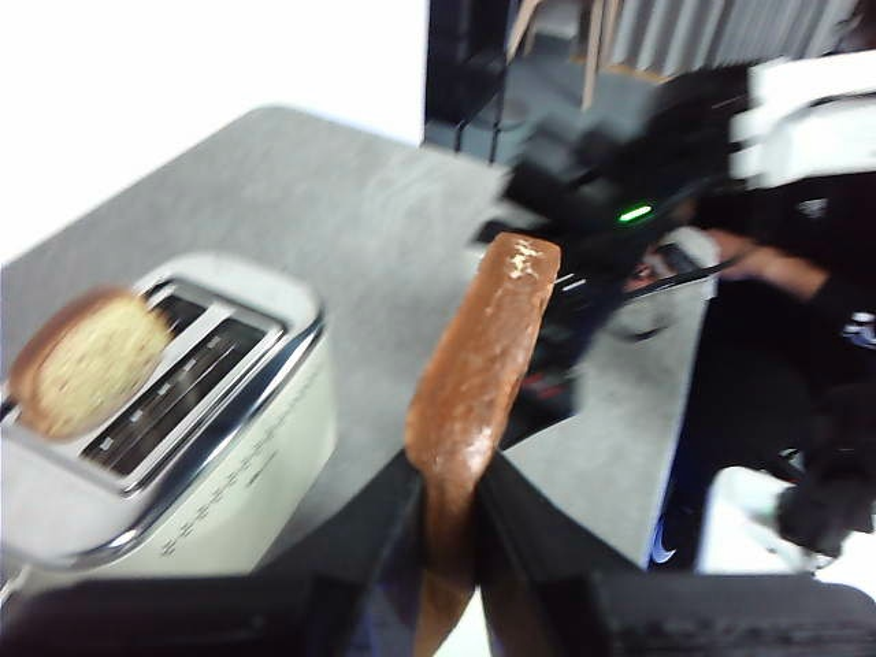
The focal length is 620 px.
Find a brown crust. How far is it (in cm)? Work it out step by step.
Location: (474, 398)
Edges: (406, 429), (494, 452)
Size in pixels = sqrt((494 - 406)^2 + (452 - 429)^2) = 91 px
Actual size ≈ 1.6 cm
Distance from the camera = focal length * actual size / size in pixels = 620 * 1.6 / 91 = 10.9 cm
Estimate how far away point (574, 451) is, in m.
0.62
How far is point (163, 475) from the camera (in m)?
0.36
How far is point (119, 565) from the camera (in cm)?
34.4
